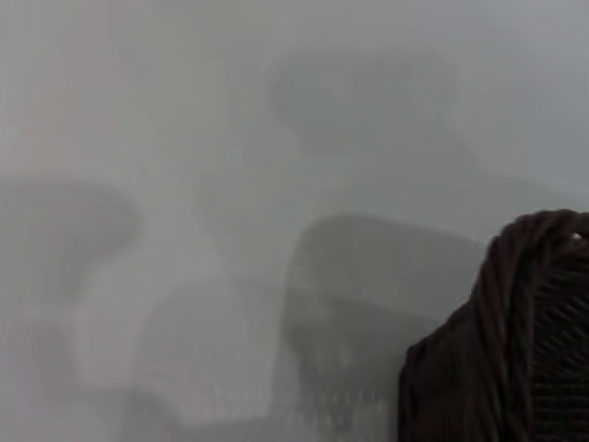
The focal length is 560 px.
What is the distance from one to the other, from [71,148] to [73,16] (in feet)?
0.21

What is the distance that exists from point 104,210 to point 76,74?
0.204 feet

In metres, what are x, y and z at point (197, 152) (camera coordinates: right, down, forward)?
(-0.041, -0.032, 0.253)

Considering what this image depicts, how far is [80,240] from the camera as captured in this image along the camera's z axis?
22.4cm

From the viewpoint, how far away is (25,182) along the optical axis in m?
0.23

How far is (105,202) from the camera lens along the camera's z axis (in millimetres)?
232

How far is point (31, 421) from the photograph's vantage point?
0.20 metres

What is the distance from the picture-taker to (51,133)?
9.16 inches

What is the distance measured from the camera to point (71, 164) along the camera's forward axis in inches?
9.11

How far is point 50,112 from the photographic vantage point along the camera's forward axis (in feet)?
0.77

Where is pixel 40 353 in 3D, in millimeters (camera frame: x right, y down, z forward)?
(-91, 48, 209)

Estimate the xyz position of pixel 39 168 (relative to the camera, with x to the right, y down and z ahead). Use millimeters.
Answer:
(-100, -22, 227)

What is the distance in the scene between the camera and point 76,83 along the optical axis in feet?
0.79

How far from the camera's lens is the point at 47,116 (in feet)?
0.77
